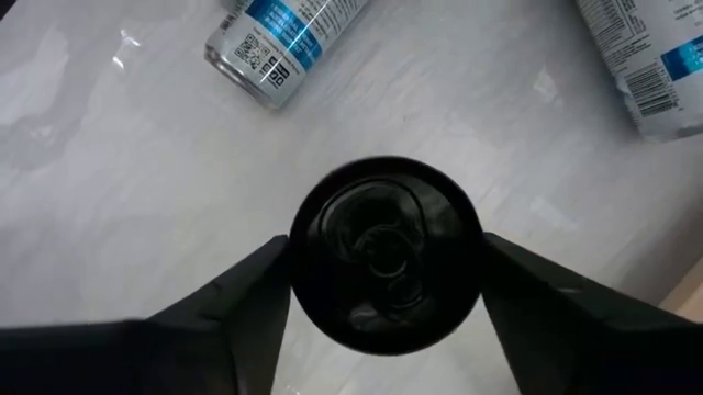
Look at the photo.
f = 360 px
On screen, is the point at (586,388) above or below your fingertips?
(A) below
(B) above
(A)
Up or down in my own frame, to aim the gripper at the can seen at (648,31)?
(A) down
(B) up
(B)
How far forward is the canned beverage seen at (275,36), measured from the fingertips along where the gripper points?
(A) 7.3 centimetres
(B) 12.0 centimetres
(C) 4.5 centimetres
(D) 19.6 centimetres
(B)
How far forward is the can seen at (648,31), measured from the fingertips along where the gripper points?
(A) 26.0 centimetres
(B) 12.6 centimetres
(B)
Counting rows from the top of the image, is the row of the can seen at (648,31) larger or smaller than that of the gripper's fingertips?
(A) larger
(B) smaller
(B)
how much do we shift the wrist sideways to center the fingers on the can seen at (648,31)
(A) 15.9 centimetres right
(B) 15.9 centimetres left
(A)
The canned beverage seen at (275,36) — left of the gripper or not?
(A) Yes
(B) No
(A)
